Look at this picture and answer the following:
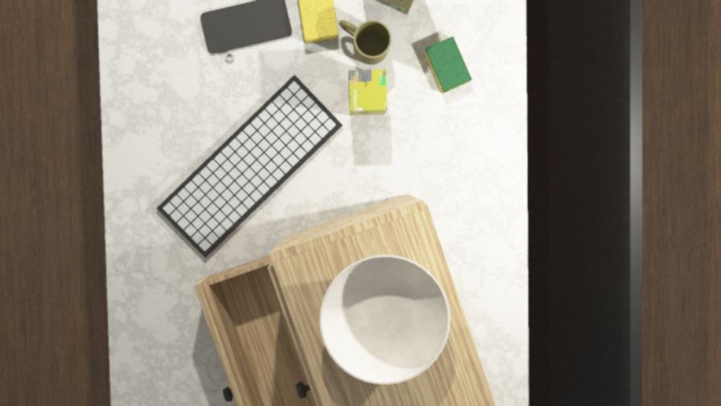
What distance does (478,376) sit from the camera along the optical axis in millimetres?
1148

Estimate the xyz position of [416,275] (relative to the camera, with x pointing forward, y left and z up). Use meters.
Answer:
(1.114, -0.083, -0.106)

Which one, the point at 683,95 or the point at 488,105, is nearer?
the point at 488,105

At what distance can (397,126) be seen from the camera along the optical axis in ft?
4.652

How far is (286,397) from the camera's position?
4.662ft

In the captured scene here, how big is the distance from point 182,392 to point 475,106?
776mm

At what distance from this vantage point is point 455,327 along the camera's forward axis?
1.144 m

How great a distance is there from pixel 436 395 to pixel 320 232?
0.311 m

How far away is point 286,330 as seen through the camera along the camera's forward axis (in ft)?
4.643

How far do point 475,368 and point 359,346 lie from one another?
0.182 m

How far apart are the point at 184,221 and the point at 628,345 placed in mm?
828

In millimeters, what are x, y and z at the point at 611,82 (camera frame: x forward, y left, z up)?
(1374, -459, 219)

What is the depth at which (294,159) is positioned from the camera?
55.12 inches

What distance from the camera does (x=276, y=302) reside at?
141.2 cm

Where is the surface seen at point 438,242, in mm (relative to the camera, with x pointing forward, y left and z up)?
(1137, -117, -59)

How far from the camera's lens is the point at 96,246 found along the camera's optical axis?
6.832 ft

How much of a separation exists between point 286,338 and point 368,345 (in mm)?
320

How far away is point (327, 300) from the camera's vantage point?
1097 millimetres

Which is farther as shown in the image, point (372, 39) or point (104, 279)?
point (104, 279)

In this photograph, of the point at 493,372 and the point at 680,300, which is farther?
the point at 680,300

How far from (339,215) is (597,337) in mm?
562
